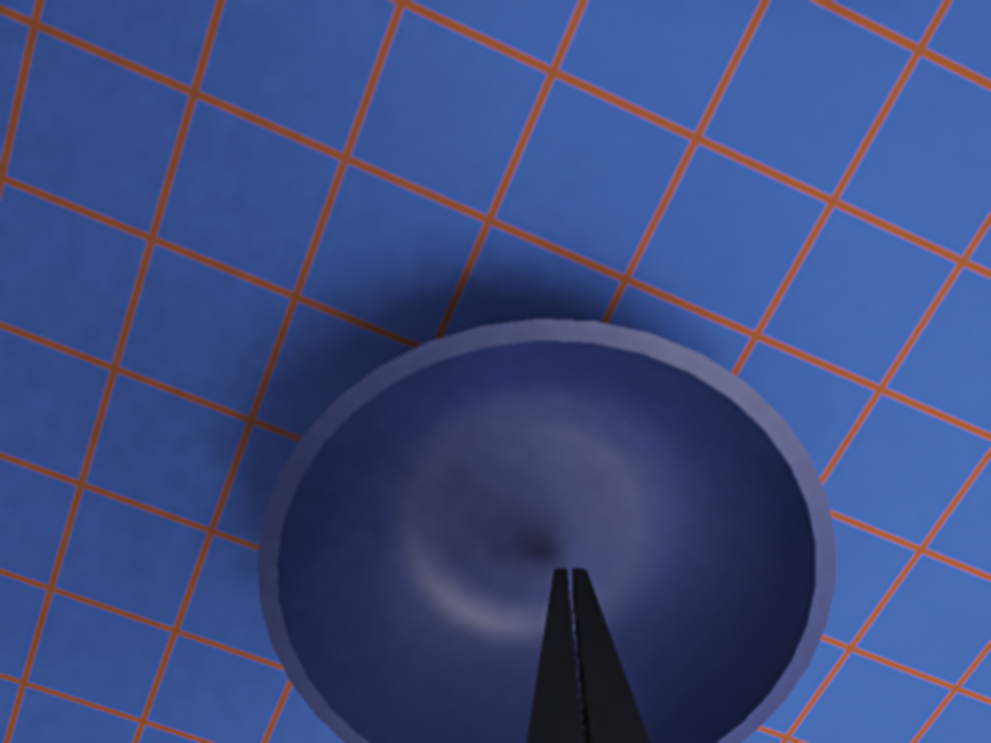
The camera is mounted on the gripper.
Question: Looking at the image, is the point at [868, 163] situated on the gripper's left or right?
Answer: right

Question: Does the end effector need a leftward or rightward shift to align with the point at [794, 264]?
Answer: right

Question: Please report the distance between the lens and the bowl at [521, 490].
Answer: approx. 5.9 inches

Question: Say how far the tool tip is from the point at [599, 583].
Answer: approx. 0.5 inches

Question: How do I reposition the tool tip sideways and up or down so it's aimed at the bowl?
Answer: 0.3 inches left, then 0.5 inches up

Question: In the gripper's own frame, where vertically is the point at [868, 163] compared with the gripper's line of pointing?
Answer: 2.8 inches up

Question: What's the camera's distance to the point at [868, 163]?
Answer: approx. 5.2 inches

